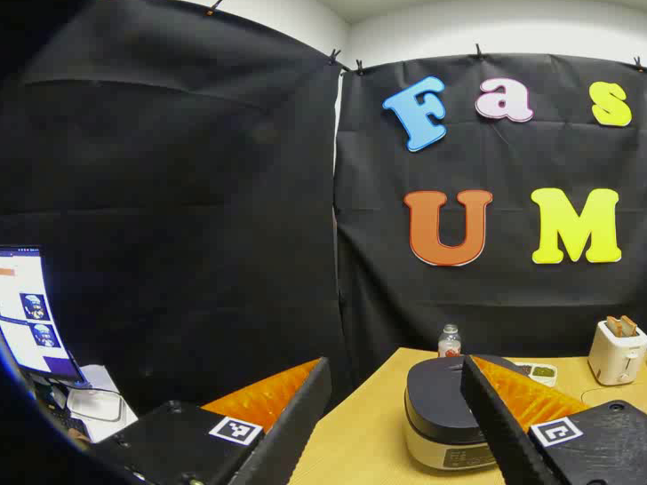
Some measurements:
Q1. With point <581, 322> as zero, what's the depth of point <343, 312>? Use metres.
A1. ~0.483 m

Q2. Where in the image do you see a toaster, and how far from the camera (in metres)?
A2. <616, 350>, 0.337 m

